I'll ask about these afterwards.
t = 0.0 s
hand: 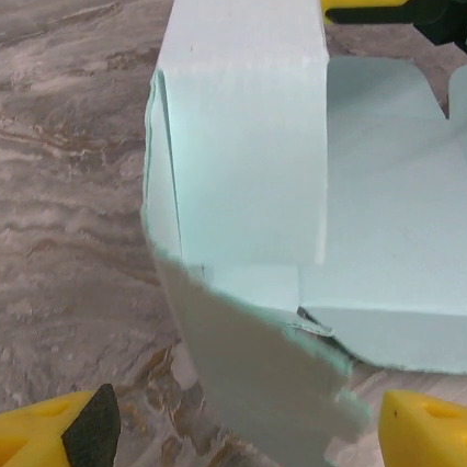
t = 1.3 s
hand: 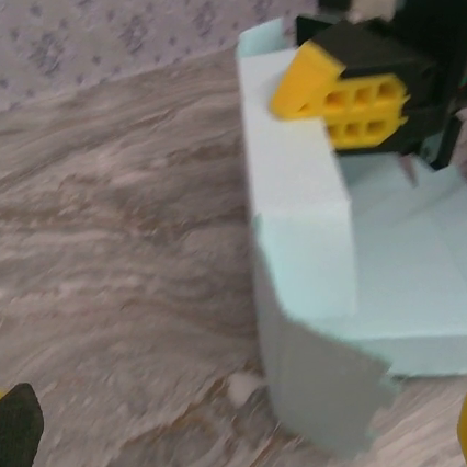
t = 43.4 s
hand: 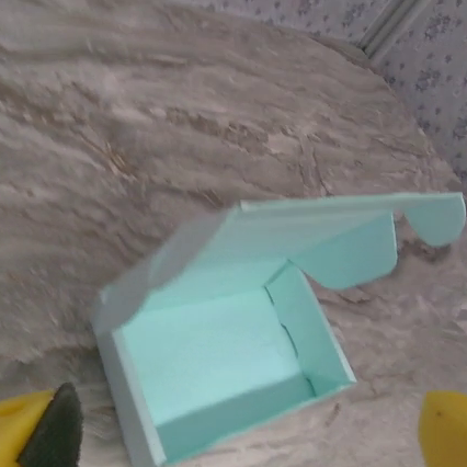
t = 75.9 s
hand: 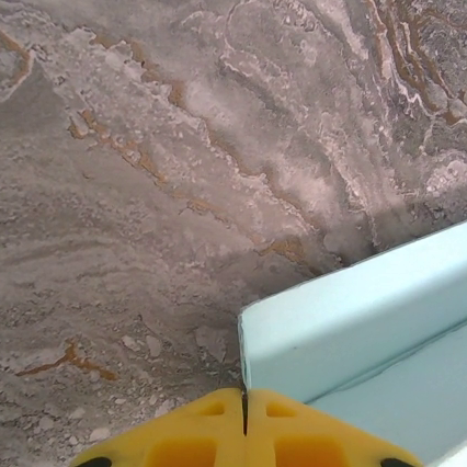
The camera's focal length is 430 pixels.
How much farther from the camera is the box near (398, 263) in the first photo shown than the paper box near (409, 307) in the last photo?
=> 2.8 inches.
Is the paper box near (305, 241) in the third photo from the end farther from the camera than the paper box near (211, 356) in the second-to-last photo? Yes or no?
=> No.
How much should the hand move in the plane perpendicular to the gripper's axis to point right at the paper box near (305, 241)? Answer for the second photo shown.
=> 1.0 inches right and 0.0 inches up.
